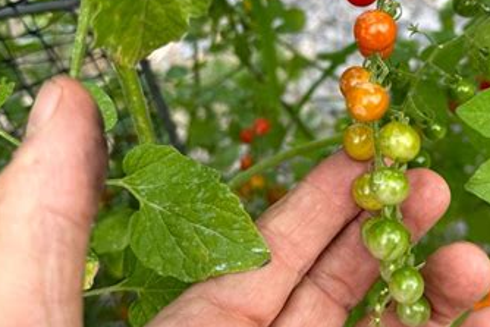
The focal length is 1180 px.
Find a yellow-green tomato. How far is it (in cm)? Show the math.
Position in the image: (399, 141)
Endpoints: (382, 128), (415, 156)
Size in pixels = sqrt((415 - 382)^2 + (156 - 128)^2) = 43 px
Physical size ≈ 1.1 cm
Distance from the camera = focal length * physical size / size in pixels = 1180 * 1.1 / 43 = 30.2 cm
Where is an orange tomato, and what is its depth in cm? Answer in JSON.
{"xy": [367, 101], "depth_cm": 28.4}
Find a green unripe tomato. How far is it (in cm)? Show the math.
Position in the image: (386, 239)
Endpoints: (363, 235), (410, 244)
Size in pixels = sqrt((410 - 363)^2 + (244 - 235)^2) = 48 px
Physical size ≈ 1.2 cm
Distance from the camera = focal length * physical size / size in pixels = 1180 * 1.2 / 48 = 29.5 cm
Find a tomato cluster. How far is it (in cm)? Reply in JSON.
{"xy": [374, 106], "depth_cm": 28.4}
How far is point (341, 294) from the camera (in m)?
0.355
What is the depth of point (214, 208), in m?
0.280
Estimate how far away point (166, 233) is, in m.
0.282
